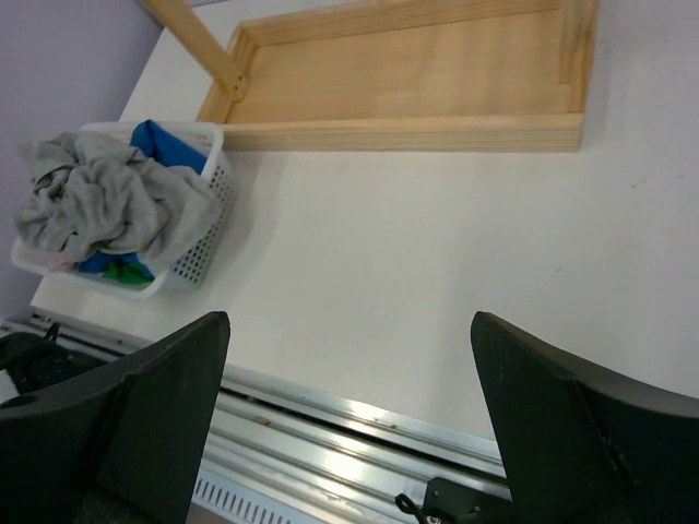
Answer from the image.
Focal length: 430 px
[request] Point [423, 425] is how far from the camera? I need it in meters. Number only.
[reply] 0.451
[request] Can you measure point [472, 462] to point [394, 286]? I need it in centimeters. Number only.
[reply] 20.8
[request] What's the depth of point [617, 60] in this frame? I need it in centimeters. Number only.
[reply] 51.5
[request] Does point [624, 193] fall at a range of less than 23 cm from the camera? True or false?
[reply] false
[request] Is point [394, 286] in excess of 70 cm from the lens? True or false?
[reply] false
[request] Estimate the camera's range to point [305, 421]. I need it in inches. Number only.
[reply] 19.8
